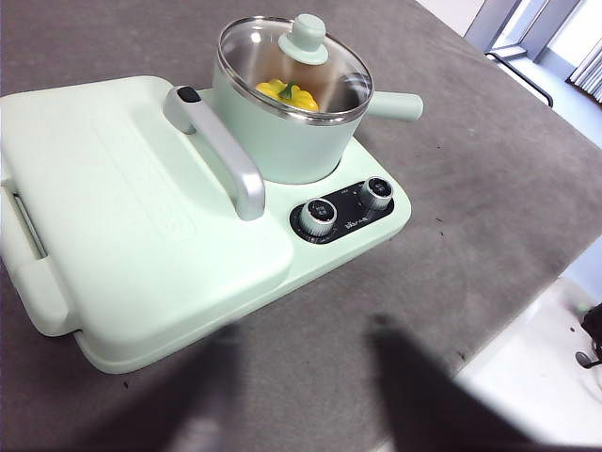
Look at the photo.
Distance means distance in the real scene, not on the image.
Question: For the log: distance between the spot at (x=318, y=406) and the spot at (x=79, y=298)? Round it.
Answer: 0.21 m

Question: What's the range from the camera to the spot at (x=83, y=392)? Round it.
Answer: 0.32 m

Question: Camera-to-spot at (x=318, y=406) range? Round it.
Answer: 0.37 m

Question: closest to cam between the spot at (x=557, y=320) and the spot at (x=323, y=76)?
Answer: the spot at (x=323, y=76)

